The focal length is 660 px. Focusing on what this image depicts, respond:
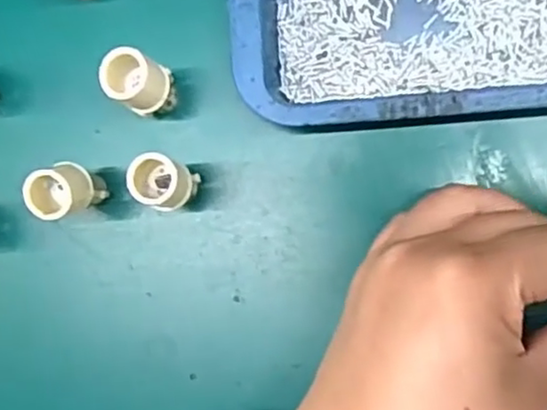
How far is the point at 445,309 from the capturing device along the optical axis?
0.638ft

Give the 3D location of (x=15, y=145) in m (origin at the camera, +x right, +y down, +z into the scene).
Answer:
(-0.113, -0.026, 0.292)

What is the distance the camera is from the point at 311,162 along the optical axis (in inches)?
10.78

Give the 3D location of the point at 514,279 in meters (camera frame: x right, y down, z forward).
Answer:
(0.072, 0.023, 0.196)

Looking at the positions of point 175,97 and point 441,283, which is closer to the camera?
point 441,283

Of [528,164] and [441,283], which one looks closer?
[441,283]

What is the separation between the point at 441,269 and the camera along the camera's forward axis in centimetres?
19.7

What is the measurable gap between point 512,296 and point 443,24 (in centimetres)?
11.9

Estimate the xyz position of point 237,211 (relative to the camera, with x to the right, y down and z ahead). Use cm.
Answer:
(-1.5, 0.3, 28.0)

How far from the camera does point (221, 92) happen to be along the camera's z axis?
280 mm

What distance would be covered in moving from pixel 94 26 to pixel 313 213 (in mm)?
123

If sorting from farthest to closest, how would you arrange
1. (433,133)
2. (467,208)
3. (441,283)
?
(433,133) > (467,208) > (441,283)

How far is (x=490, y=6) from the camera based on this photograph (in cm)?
25.9

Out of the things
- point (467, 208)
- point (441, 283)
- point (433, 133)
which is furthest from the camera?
point (433, 133)

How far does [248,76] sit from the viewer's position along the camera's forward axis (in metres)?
0.253

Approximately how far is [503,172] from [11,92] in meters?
0.211

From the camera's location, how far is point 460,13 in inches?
10.30

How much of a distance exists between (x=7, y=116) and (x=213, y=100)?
0.092 metres

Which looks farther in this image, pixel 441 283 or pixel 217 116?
pixel 217 116

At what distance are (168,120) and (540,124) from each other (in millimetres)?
151

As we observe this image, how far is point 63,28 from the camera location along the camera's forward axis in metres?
0.288

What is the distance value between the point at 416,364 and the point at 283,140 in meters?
0.116

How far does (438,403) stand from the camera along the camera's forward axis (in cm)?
19.4
